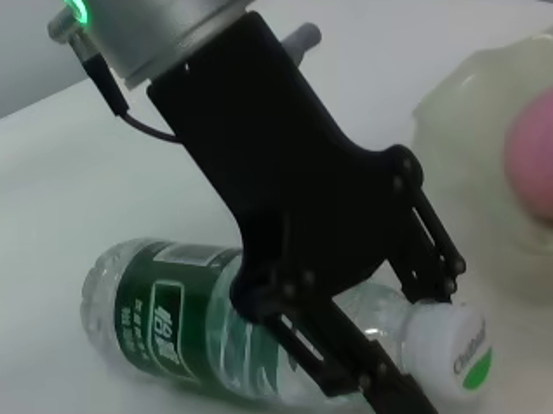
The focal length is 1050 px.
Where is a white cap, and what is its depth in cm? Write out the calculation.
Location: (449, 352)
Edge pixels: (448, 305), (448, 402)
Span in the image = 402 − 305 = 97 px
Real span ≈ 3.4 cm
Depth = focal length × real span / span in the image = 1050 × 3.4 / 97 = 36.8 cm
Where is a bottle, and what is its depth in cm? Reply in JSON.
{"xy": [159, 317], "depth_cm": 42.8}
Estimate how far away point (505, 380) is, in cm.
39.8
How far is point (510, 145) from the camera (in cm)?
46.4
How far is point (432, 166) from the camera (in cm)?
45.6
